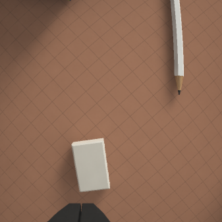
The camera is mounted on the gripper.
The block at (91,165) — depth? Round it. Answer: 20 centimeters
